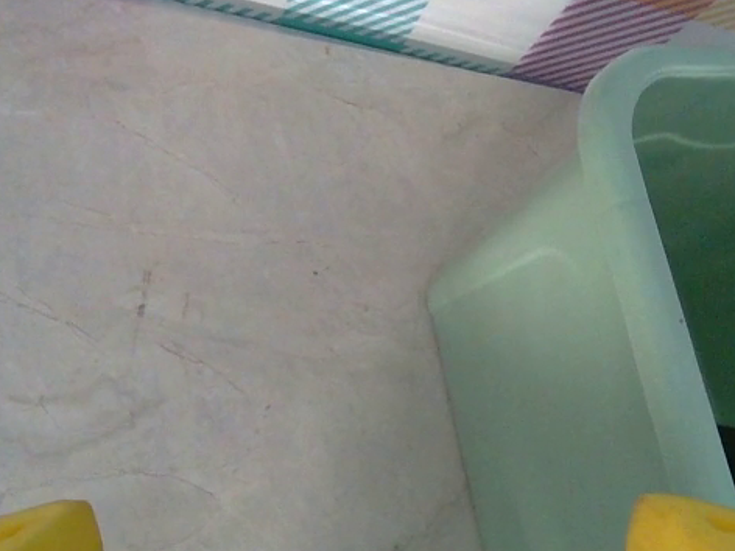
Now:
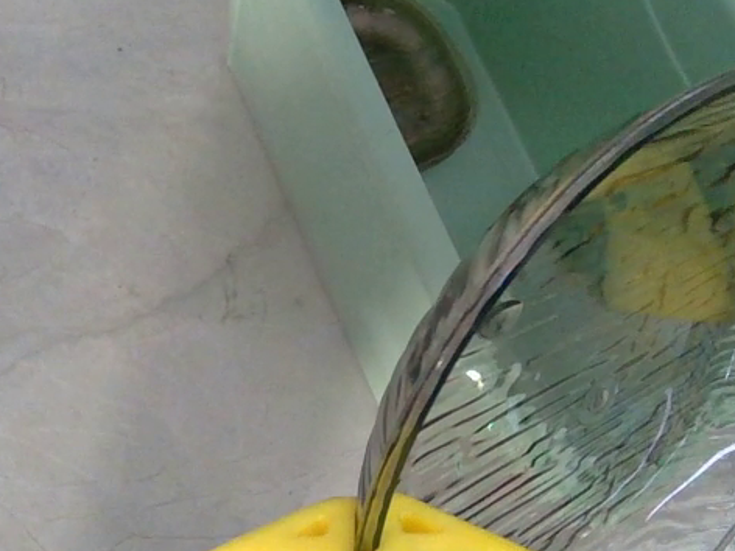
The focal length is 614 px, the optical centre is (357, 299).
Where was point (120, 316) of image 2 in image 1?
out of view
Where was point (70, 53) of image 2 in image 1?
[263, 272]
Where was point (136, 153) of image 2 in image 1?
[313, 404]
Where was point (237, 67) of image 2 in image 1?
[444, 322]
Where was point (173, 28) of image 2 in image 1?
[375, 254]
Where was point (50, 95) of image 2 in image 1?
[233, 321]
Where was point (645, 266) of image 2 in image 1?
out of view
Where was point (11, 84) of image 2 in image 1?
[194, 303]
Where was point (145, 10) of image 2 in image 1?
[349, 228]
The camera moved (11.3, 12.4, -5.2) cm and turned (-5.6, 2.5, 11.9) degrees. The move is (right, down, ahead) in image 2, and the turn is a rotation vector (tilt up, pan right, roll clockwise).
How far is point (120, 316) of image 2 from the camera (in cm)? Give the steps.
Same point in image 1: out of view, so can't triangulate
Estimated depth ≈ 36.6 cm
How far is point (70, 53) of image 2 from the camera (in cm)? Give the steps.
Same point in image 1: (263, 272)
Lens distortion: small
With the camera's turn undone = (263, 272) rotated by (5.6, -2.5, -11.9) degrees = (225, 235)
Shift in y = 235 − 53 = 182 px
Pixels from centre = 235 − 299 = -64 px
Depth = (focal length × move down − pixels from centre × move ahead) / shift = (614 × 12.4 − (-64) × (-5.2)) / 182 = (7613.6 − 332.8) / 182 = 7280.8 / 182 = 40.0 cm
